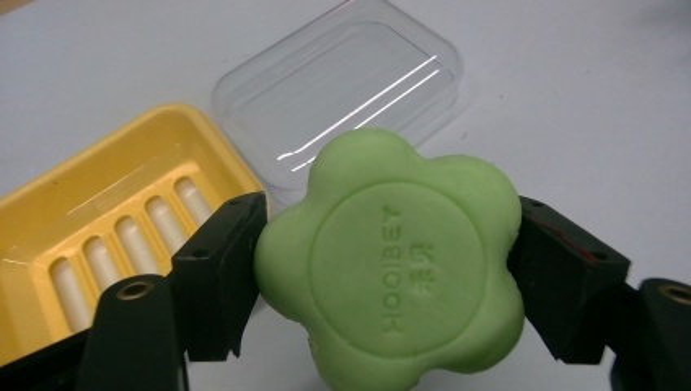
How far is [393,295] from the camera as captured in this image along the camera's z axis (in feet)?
0.246

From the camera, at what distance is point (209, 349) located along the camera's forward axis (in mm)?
73

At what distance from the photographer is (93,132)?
0.285m

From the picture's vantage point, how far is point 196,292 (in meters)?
0.070

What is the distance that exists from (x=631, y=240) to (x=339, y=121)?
21.6 cm

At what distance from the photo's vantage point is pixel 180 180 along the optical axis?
0.259 metres

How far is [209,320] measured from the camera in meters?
0.071

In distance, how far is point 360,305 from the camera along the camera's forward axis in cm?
7.5

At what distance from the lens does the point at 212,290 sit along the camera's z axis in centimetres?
7.0

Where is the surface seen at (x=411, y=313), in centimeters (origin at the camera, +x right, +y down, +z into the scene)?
(1.4, 2.5, 7.5)

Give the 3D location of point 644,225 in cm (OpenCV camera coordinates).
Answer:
(18.8, 1.9, 22.1)
